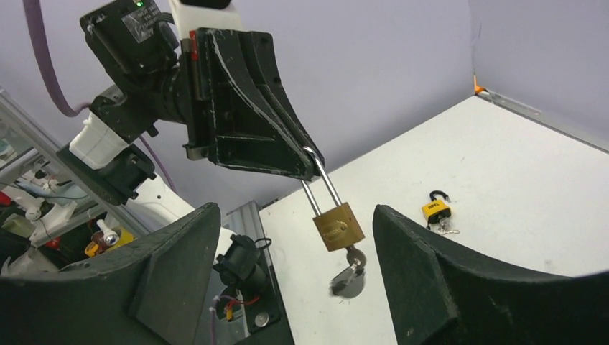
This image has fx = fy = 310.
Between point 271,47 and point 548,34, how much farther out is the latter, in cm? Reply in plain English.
Measured from the camera, point 548,34 sits behind point 271,47 by 39.3 cm.

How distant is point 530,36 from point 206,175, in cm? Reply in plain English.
The direct distance between point 206,175 and point 530,36 works out to 83.2 cm.

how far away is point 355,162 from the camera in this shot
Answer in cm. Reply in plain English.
In this image, the depth of point 355,162 is roughly 87.8 cm.

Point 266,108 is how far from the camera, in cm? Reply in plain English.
The z-distance from the camera to point 266,108 is 21.7 cm.

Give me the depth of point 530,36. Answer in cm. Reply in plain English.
From where the picture was taken, point 530,36 is about 67.8 cm away.

